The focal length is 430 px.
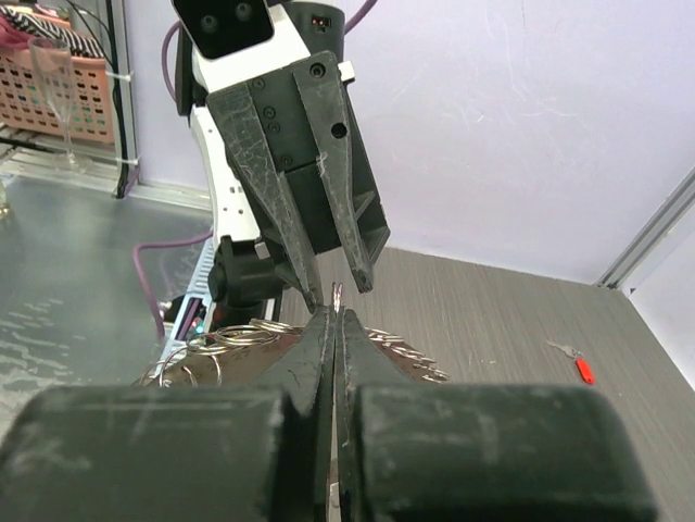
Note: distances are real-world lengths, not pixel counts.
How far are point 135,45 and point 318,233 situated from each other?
0.583 meters

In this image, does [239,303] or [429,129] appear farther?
[429,129]

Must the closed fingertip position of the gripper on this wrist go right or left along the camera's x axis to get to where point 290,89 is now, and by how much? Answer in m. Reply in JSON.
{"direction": "left", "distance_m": 0.023}

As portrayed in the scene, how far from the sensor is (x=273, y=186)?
0.201 meters

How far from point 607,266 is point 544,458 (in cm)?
105.8

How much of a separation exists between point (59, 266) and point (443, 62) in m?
0.646

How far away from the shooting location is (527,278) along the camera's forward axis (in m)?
0.844

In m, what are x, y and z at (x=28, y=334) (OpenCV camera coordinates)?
(-0.376, 0.082, 0.506)

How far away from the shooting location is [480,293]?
2.548ft

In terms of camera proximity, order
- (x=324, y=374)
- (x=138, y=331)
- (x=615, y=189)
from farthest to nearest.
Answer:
(x=615, y=189), (x=138, y=331), (x=324, y=374)

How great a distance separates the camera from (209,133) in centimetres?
52.7

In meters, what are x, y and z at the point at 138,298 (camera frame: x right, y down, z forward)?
(-0.281, 0.045, 0.587)

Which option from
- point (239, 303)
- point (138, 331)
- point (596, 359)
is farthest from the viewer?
point (596, 359)

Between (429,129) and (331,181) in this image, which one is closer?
(331,181)

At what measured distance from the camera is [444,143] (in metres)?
0.749

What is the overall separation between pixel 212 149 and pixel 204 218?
0.253 metres

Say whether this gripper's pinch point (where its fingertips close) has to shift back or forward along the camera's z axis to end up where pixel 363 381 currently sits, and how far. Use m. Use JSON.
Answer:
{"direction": "back", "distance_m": 0.066}

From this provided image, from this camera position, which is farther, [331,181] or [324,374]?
[331,181]

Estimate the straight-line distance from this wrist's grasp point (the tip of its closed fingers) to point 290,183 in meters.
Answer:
0.105

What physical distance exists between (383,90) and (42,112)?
0.629 m

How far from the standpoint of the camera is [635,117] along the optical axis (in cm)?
71.2

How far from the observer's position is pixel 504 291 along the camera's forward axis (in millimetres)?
796

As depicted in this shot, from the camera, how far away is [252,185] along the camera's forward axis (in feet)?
0.666

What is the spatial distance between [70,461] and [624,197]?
0.974 meters

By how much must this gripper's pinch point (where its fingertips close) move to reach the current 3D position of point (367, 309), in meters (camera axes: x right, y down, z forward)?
(0.043, 0.051, 0.531)

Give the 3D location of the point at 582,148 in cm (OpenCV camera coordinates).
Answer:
(42.8, -20.8, 75.0)

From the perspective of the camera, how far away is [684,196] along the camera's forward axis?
0.787 metres
